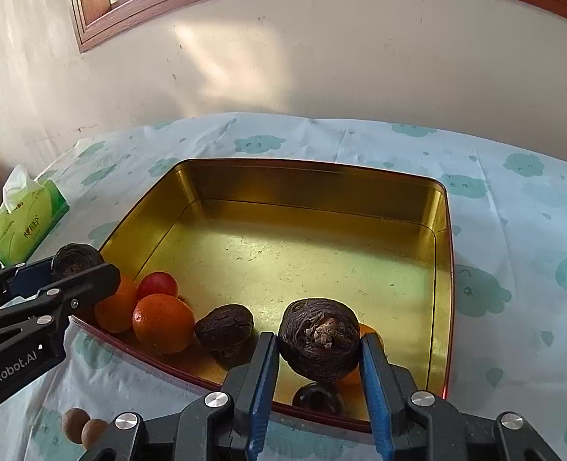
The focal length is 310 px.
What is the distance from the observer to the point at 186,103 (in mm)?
638

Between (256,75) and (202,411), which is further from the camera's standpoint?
(256,75)

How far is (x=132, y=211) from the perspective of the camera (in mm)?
228

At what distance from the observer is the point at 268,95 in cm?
55.2

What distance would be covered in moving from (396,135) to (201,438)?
0.379m

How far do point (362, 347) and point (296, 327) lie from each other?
0.086 feet

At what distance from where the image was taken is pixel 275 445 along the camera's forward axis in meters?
0.135

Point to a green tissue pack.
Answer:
(27,220)

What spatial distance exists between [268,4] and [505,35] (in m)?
0.385

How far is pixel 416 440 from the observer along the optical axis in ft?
0.187

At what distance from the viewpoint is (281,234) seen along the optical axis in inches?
10.00

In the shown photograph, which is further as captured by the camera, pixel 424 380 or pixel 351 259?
pixel 351 259

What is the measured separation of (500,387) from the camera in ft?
0.423

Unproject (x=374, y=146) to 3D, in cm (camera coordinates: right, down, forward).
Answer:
(10.6, -10.1, 34.2)

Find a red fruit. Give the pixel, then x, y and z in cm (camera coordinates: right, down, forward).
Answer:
(157,284), at (-9.0, 3.6, 20.1)

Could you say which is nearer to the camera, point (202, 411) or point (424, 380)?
point (202, 411)

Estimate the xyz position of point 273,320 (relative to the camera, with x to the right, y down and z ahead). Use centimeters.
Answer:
(-0.7, 5.9, 19.5)

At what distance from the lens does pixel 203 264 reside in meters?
0.242

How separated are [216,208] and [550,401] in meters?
0.316

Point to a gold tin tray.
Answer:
(319,185)
